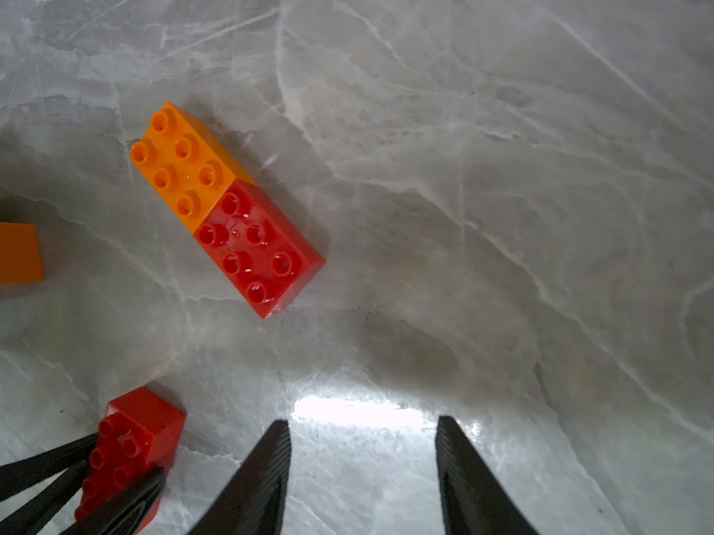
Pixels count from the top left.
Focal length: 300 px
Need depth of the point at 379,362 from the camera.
The camera is 5.4 in from the point at 379,362.
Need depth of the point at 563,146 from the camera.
The camera is 4.6 in from the point at 563,146.
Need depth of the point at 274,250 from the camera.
The camera is 5.0 in from the point at 274,250.
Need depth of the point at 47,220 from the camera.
The camera is 7.0 in from the point at 47,220.
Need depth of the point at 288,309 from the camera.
The camera is 5.7 in from the point at 288,309.
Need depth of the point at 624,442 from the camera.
The camera is 4.6 in from the point at 624,442.
